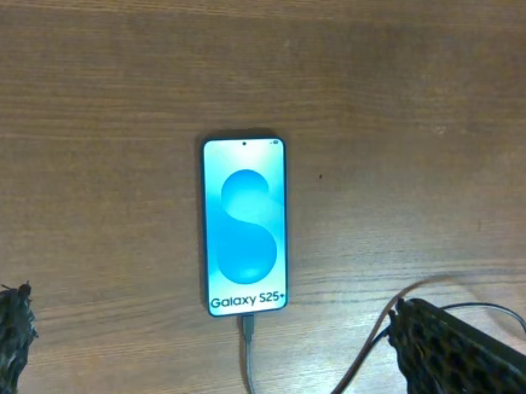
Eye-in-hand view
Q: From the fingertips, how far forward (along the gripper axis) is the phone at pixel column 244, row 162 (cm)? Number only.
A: 24.2
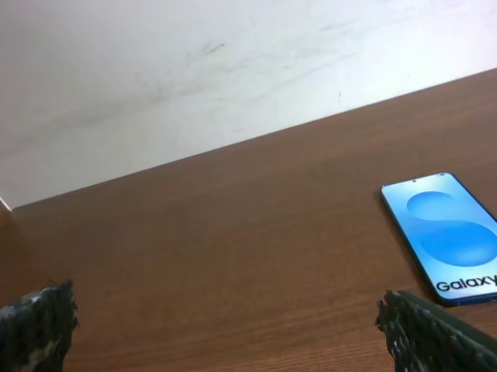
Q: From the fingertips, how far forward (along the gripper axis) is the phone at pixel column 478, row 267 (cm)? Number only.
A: 13.4
